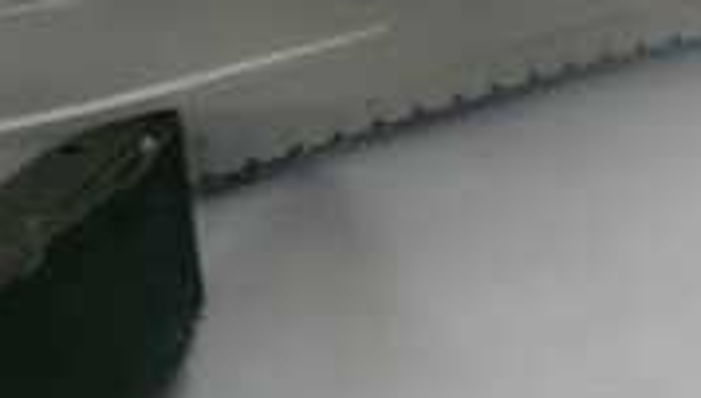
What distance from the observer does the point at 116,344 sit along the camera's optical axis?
76 millimetres

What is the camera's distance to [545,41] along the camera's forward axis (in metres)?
0.099

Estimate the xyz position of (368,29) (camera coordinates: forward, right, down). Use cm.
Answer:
(9.1, 0.2, -1.8)

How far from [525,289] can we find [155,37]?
4.9 centimetres

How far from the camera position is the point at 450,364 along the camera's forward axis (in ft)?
0.316

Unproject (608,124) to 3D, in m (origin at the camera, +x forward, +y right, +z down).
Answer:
(0.108, 0.034, -0.010)

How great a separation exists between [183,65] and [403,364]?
0.132ft

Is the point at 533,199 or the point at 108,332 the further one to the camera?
the point at 533,199

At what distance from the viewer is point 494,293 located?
0.099 metres

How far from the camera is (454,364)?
9.6cm

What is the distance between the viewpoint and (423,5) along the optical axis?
90 mm

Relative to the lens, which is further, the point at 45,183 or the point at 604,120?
the point at 604,120

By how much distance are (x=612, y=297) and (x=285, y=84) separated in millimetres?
43

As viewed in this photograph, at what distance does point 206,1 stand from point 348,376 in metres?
0.042

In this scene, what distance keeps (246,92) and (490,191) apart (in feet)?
0.112

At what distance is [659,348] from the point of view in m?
0.092

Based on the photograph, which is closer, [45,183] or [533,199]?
[45,183]

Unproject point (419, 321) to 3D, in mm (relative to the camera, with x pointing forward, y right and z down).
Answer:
(99, 8, 14)

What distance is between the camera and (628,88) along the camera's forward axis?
4.34 inches

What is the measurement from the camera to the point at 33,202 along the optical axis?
0.238 ft
